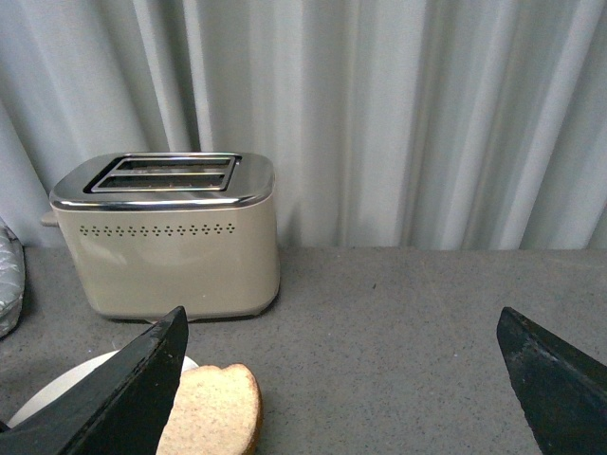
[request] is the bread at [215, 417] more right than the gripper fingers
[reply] Nope.
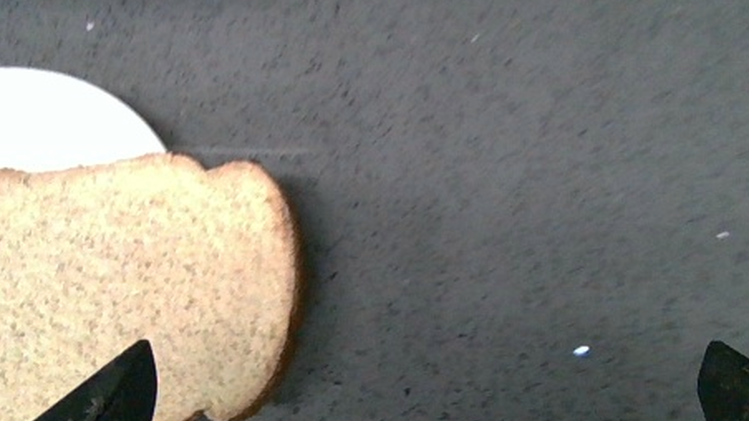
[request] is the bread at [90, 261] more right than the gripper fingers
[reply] Nope.
